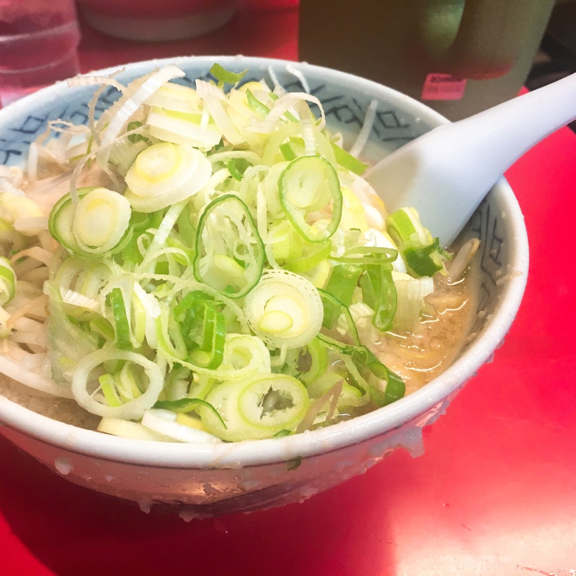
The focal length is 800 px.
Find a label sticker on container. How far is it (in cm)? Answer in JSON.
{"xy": [442, 87], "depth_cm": 40.6}
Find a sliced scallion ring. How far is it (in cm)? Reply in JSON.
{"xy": [229, 247], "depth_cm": 26.7}
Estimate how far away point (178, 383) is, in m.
0.255
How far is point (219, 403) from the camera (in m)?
0.249
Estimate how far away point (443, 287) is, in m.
0.311
